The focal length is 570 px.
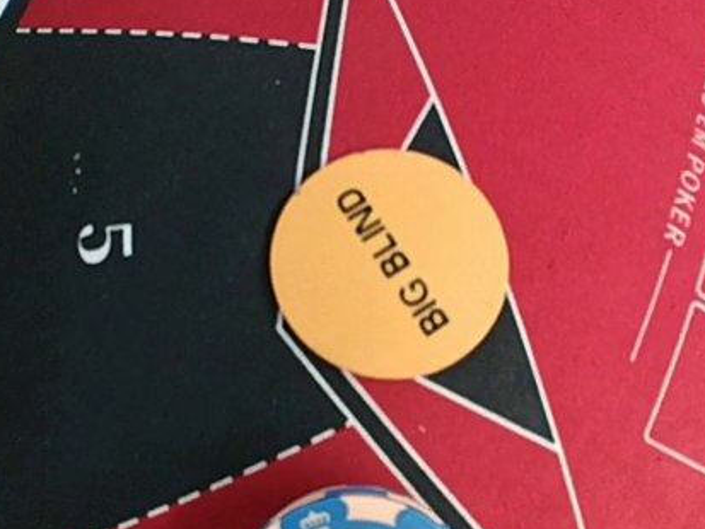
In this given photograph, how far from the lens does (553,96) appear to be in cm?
13.2

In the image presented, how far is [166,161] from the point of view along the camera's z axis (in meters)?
0.126

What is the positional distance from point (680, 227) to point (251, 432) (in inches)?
4.29

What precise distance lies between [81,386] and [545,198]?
111 mm

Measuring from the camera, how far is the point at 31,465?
0.108 meters

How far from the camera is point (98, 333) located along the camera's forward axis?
11.6 cm

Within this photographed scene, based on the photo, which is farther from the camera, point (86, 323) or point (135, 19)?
point (135, 19)

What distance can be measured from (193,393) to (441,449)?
5.2 cm

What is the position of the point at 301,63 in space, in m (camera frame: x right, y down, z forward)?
(-0.012, -0.048, 0.133)

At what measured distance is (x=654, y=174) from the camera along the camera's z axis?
0.416 ft

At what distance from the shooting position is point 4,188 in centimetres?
12.4

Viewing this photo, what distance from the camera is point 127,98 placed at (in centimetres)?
13.0

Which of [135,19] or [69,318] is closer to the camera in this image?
[69,318]

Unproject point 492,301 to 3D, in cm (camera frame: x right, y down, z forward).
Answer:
(2.9, 0.7, 11.5)

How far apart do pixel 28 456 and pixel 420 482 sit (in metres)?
0.086

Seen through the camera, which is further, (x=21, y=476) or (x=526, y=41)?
(x=526, y=41)

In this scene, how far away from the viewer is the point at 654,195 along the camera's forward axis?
0.411 ft

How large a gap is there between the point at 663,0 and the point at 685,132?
46 mm

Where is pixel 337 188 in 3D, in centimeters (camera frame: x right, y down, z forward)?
(-0.3, -1.6, 12.0)

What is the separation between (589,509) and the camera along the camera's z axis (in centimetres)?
10.7

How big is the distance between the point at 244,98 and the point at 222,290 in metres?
0.046
